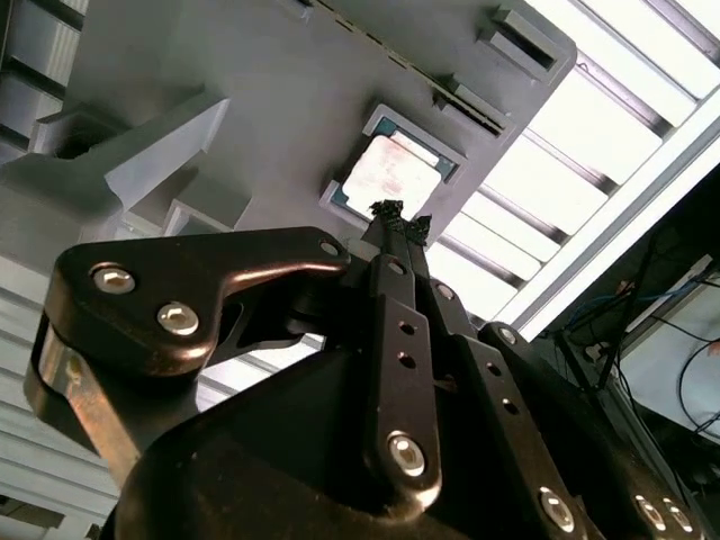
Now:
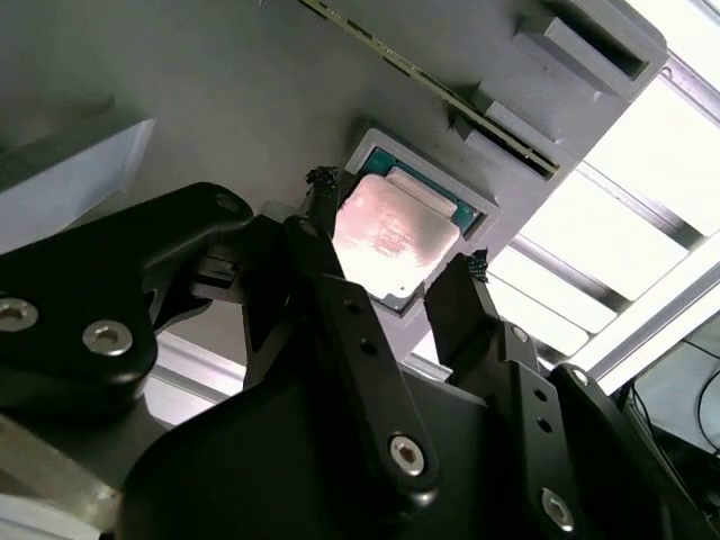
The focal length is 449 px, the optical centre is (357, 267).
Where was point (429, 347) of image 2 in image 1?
hidden
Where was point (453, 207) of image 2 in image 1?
[436, 159]
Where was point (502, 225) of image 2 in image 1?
[470, 174]
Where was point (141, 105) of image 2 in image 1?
[222, 89]
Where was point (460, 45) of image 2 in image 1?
[440, 48]
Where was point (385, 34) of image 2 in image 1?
[389, 41]
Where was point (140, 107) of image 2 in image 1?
[221, 90]
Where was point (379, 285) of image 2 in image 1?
hidden
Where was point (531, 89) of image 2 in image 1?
[488, 78]
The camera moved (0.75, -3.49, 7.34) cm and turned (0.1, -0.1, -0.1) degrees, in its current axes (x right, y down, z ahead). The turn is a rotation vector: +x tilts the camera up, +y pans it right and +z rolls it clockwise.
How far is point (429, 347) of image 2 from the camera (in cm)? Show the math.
In image 1: hidden, so can't triangulate
Depth by eye ≈ 22.0 cm
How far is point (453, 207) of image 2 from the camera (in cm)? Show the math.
In image 1: (436, 159)
Lens distortion: small
With the camera's turn undone = (436, 159) rotated by (-0.1, 0.1, 0.1) degrees = (437, 160)
Disparity in y = 160 - 207 = -47 px
Pixels from centre = 160 - 267 = -107 px
Depth = (focal length · move down - pixels from centre · move ahead) / disparity = (449 · (-3.49) - (-107) · 7.34) / (-47) = (-1567.01 - (-785.38)) / (-47) = -781.63 / (-47) = 16.6 cm
